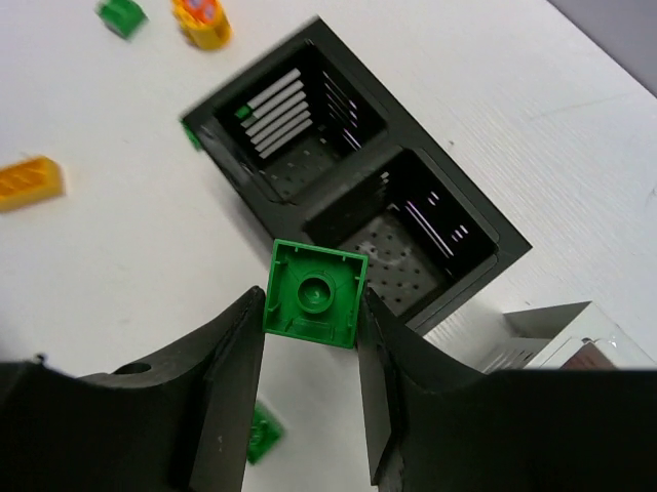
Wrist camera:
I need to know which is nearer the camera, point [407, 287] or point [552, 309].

Point [552, 309].

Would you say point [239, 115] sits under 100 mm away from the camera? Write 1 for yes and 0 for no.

0

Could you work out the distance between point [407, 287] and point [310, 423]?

135 mm.

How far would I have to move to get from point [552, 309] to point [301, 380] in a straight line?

196 mm.

